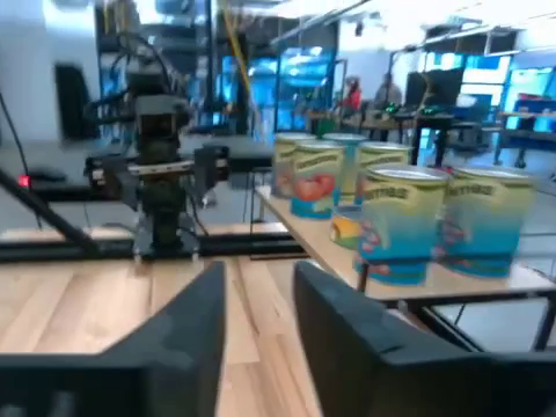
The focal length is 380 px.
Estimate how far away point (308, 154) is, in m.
0.49
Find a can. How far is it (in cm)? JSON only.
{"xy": [405, 187], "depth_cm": 31.1}
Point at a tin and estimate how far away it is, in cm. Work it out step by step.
Pixel: (317, 158)
Opposite edges: (294, 176), (337, 182)
Apparent size = √((337 − 294)² + (182 − 176)²) = 43 px
Real size ≈ 5.8 cm
Distance from the camera = focal length × real size ÷ apparent size = 380 × 5.8 ÷ 43 = 51.3 cm
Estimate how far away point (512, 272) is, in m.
0.36
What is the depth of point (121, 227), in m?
0.86
